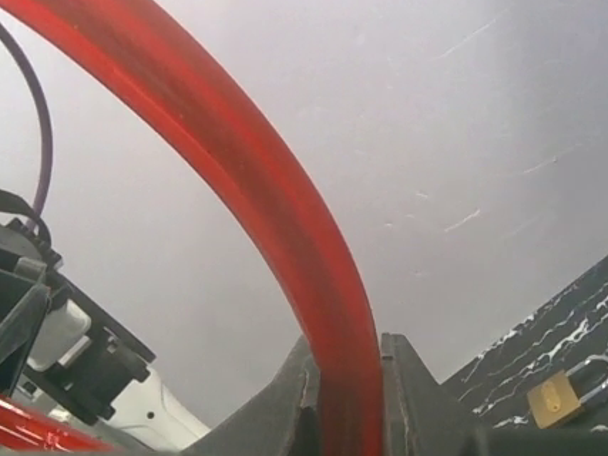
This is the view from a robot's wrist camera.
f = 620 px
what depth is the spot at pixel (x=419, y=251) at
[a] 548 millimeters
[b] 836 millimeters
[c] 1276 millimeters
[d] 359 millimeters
[b] 836 millimeters
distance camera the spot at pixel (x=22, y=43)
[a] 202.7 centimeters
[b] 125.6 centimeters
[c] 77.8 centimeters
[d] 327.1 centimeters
[c] 77.8 centimeters
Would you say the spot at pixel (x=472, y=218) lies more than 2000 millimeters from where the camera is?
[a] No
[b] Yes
[a] No
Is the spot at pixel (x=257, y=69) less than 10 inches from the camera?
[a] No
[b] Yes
[a] No
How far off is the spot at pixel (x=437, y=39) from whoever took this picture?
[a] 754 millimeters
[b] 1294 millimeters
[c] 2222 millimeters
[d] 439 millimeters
[a] 754 millimeters
